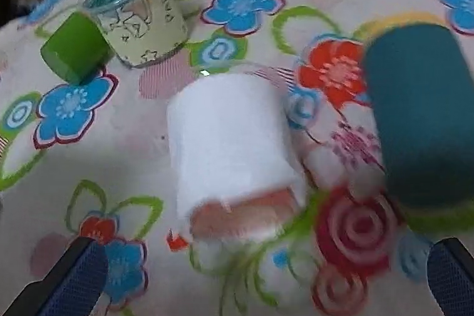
> If I flick the teal tumbler sideways toward whichever left-or-right border of the image is closest, does it go right or left?
right
> Viewed from the camera, which direction does the cup move if it trades places with the teal tumbler: left or right?
right
